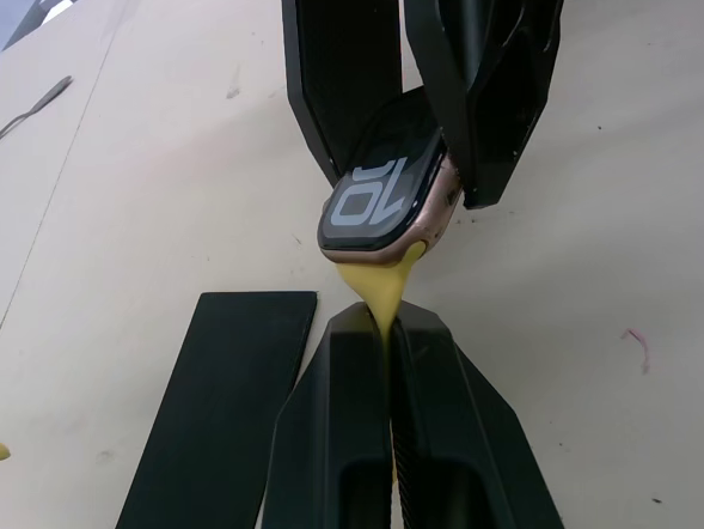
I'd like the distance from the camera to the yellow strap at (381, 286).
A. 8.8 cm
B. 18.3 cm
A. 8.8 cm
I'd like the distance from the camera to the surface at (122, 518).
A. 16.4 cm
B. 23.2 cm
A. 16.4 cm
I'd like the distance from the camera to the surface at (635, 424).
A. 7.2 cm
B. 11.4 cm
B. 11.4 cm
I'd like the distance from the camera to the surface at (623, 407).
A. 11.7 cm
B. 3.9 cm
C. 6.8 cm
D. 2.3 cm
A. 11.7 cm
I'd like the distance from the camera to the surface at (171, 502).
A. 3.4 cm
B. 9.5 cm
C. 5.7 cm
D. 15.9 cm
D. 15.9 cm
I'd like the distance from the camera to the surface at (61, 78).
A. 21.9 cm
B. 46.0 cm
B. 46.0 cm
